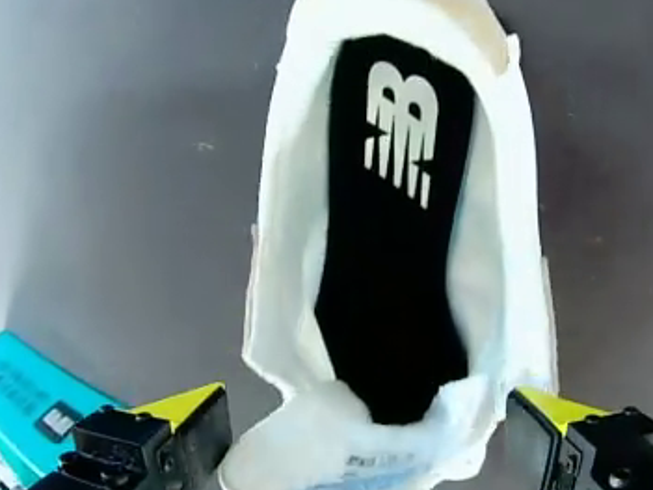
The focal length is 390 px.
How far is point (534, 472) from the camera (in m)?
0.086
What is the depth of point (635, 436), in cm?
6.4
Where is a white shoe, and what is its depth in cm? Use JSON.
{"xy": [400, 164], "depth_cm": 16.0}
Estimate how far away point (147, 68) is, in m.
0.210
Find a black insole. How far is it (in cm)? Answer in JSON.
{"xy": [400, 105], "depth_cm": 15.0}
